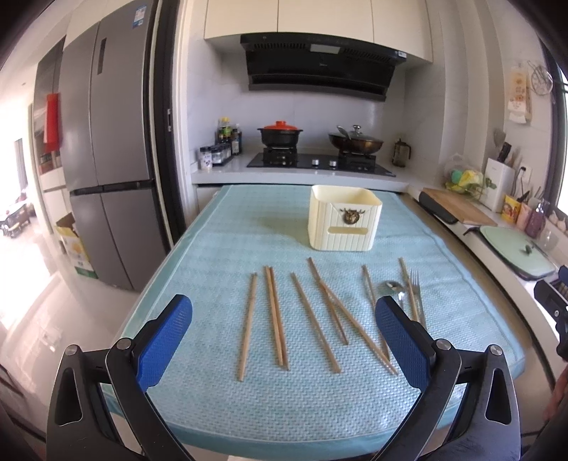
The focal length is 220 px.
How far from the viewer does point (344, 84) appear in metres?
1.072

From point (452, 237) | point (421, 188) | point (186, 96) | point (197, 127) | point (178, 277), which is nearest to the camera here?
point (178, 277)

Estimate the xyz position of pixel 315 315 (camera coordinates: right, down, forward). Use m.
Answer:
(0.055, 0.134, 0.349)

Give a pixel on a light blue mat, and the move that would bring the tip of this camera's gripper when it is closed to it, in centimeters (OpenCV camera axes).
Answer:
(249,227), offset (-9.3, -5.6, 48.0)

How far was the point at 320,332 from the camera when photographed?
1.033ft

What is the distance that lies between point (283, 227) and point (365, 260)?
24.5 centimetres

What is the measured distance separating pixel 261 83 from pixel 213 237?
3.519 ft

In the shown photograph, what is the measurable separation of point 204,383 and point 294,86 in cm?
141.5

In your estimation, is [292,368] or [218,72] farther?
[218,72]

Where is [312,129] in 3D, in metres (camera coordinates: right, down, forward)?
(0.200, -0.697, 1.324)

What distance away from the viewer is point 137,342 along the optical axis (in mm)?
65

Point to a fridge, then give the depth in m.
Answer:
(107,170), 0.840 m

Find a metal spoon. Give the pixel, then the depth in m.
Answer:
[392,288], 0.393 m

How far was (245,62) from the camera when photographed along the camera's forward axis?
109.4cm

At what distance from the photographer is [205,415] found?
18.8 cm

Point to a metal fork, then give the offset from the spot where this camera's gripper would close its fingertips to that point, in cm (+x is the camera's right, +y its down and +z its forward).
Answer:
[417,292], offset (28.1, 8.4, 25.2)

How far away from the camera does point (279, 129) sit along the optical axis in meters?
1.021

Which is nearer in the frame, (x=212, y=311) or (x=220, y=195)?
(x=212, y=311)

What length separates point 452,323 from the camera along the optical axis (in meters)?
0.298

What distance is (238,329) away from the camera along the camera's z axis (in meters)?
0.319

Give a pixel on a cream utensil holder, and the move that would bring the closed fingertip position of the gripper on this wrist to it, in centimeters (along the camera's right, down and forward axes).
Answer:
(343, 222), offset (13.6, -6.3, 34.3)

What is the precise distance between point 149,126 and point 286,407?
104.6 cm
